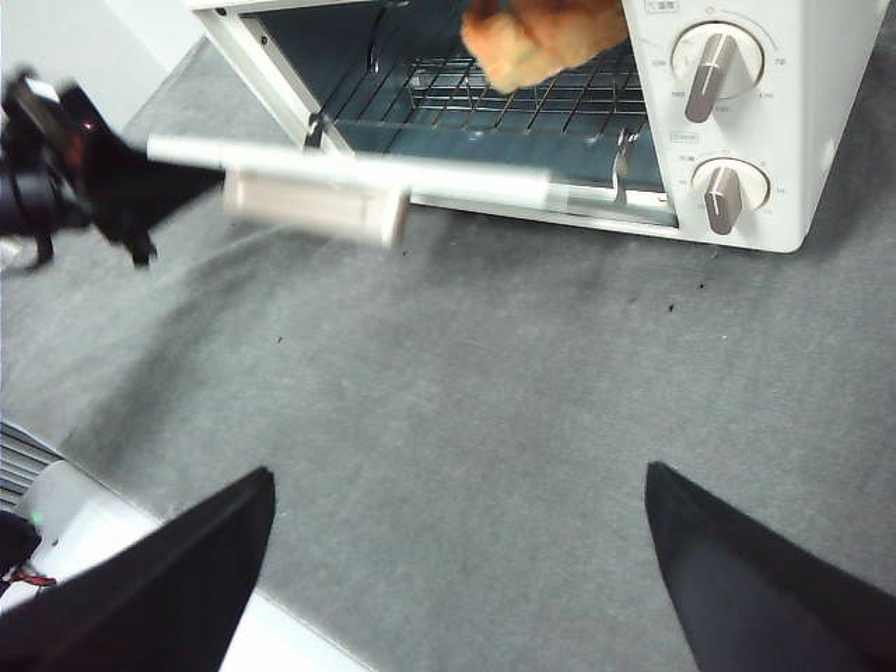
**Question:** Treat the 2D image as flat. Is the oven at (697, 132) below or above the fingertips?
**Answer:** above

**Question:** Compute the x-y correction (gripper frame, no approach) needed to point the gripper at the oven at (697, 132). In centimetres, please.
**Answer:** right by 11.0 centimetres / up by 5.3 centimetres

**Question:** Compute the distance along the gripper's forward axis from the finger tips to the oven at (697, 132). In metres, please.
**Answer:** 0.205 metres

